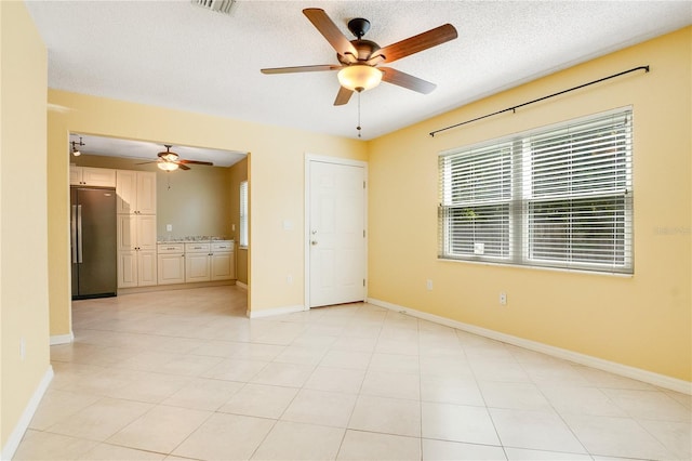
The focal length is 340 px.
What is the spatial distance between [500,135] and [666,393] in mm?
2465

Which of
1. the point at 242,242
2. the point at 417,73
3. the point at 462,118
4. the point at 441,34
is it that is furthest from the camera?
the point at 242,242

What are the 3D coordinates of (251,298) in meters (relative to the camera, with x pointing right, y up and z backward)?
(-1.23, -0.88, -4.46)

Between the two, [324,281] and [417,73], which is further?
[324,281]

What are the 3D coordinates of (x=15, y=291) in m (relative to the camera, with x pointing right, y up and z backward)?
(-1.81, -0.34, -1.89)

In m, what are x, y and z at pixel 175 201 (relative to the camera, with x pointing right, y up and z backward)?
(-3.45, 0.58, -6.98)

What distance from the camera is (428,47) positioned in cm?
207

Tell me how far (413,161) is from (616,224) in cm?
239

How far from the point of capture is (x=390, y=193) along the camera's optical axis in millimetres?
4949

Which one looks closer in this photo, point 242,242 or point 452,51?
point 452,51

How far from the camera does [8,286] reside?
1781 mm

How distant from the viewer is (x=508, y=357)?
10.0ft

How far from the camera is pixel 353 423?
202 cm

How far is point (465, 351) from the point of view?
10.6ft

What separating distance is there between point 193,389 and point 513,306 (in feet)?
9.61

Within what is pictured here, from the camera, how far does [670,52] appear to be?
2.43 meters

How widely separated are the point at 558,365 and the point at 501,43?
8.56ft

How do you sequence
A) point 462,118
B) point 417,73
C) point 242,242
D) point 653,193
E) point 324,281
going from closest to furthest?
point 653,193, point 417,73, point 462,118, point 324,281, point 242,242

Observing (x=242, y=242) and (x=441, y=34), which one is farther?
(x=242, y=242)

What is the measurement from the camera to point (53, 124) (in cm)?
346

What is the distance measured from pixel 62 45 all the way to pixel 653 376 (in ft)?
16.5

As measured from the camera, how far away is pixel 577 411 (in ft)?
7.03

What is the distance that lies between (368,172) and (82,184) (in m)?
4.77
